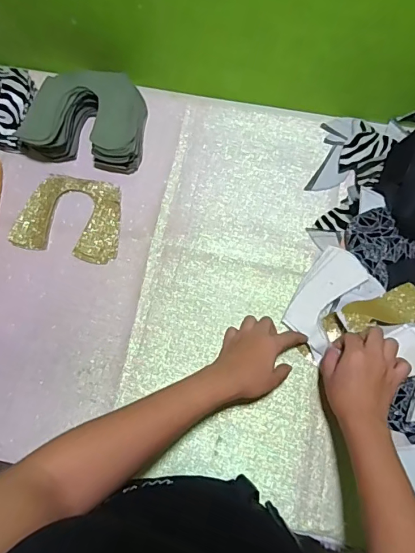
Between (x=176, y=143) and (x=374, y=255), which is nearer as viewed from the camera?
(x=374, y=255)

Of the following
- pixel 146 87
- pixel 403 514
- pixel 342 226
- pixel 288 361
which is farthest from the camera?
pixel 146 87

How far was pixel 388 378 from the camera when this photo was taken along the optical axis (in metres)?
0.505

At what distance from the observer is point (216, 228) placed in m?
0.655

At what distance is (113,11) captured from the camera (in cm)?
61.2

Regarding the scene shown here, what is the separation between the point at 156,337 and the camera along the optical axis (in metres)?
0.601

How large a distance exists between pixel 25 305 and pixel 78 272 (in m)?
0.086

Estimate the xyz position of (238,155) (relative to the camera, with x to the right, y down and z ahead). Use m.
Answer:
(0.048, -0.194, 0.700)

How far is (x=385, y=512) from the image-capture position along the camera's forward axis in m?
0.400

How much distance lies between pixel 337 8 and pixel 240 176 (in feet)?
0.832

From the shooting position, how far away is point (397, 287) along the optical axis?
0.587m

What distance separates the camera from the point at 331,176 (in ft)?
2.224

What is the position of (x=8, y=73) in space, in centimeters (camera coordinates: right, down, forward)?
(-32.3, -33.0, 69.6)

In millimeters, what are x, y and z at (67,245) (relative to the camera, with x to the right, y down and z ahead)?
(-208, -47, 645)

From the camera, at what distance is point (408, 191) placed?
1.980 ft

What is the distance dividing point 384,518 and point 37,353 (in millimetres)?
452

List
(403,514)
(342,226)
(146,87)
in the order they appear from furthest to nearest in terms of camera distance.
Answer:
(146,87)
(342,226)
(403,514)

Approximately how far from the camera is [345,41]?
0.594 m

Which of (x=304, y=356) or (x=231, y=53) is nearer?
(x=304, y=356)

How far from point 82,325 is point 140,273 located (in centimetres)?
10.8

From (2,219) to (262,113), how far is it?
1.467 ft

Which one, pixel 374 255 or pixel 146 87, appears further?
pixel 146 87

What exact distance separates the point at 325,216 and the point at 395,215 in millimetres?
94
